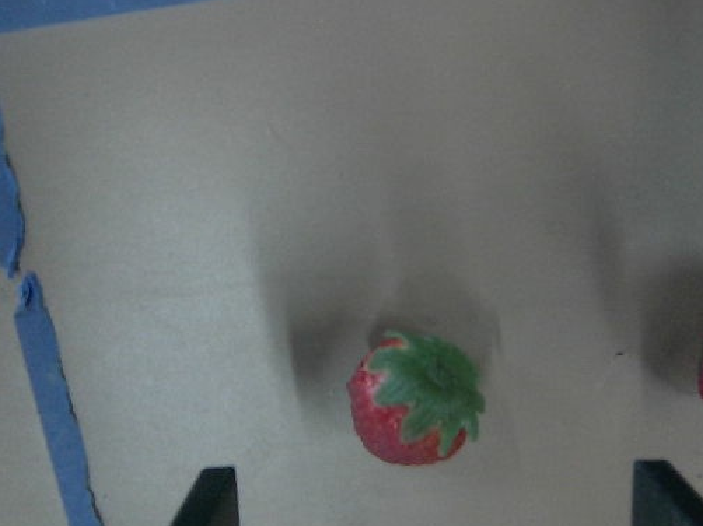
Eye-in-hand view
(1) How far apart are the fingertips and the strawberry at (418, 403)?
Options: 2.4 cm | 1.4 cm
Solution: 2.4 cm
